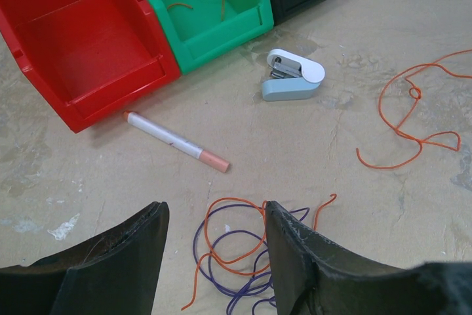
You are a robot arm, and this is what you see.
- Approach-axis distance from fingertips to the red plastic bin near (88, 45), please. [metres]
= 0.233
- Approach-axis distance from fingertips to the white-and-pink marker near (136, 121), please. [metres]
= 0.146
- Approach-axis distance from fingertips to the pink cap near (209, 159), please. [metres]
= 0.113
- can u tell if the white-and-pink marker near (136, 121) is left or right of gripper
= left
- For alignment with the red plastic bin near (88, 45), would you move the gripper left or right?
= left
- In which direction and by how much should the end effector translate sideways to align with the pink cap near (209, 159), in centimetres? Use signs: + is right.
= -1.3
